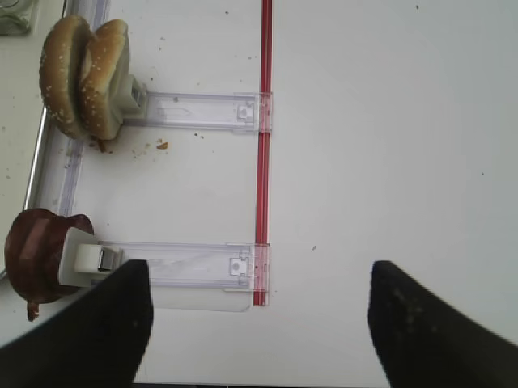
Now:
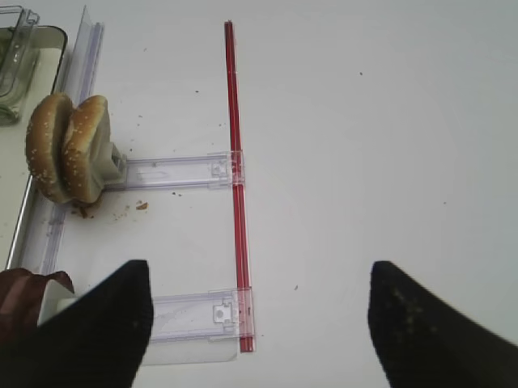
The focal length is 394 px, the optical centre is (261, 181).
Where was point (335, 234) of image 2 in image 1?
[361, 197]
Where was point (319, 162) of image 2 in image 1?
[354, 114]
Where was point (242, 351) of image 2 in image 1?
[255, 304]
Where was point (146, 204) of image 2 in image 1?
[166, 143]
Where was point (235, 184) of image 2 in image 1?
[261, 132]
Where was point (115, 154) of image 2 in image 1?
[135, 87]
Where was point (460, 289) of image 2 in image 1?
[479, 267]
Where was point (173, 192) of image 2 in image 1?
[195, 133]
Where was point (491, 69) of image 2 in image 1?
out of view
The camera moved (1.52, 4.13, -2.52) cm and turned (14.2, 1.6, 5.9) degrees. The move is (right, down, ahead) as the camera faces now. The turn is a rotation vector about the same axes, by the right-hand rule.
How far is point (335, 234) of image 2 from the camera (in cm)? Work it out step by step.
Same point in image 1: (361, 197)
Lens distortion: small
Without the rotation = (361, 197) rotated by (-14.2, -1.6, -5.9) degrees = (359, 287)
Parallax in y = 287 - 234 = 53 px
Pixels from centre = 287 - 181 = 106 px
Depth = (focal length * move down - pixels from centre * move ahead) / parallax = (394 * 4.13 - 106 * (-2.52)) / 53 = (1627.22 - (-267.12)) / 53 = 1894.34 / 53 = 35.7 cm
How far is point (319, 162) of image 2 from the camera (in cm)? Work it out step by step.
Same point in image 1: (354, 114)
Lens distortion: small
Without the rotation = (354, 114) rotated by (-14.2, -1.6, -5.9) degrees = (339, 204)
Parallax in y = 204 - 162 = 42 px
Pixels from centre = 204 - 181 = 23 px
Depth = (focal length * move down - pixels from centre * move ahead) / parallax = (394 * 4.13 - 23 * (-2.52)) / 42 = (1627.22 - (-57.96)) / 42 = 1685.18 / 42 = 40.1 cm
